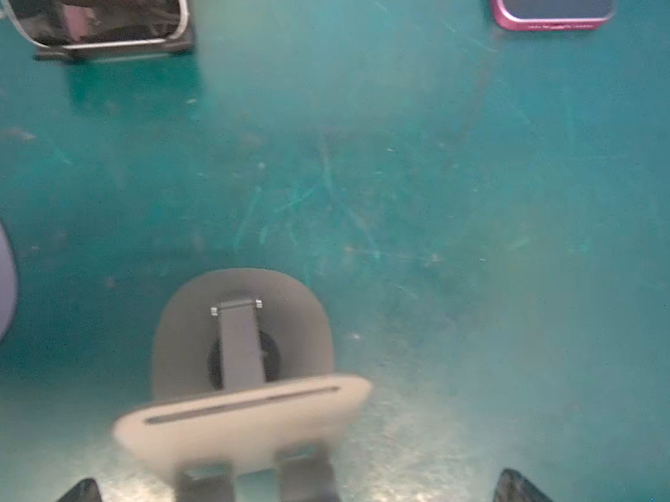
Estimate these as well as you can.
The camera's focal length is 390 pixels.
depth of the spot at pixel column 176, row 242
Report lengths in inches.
7.0
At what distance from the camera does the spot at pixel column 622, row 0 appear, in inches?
10.2
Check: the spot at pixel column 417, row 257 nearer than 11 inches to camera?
yes
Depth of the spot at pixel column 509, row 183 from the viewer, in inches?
8.7
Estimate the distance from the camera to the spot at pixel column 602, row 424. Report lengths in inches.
8.1
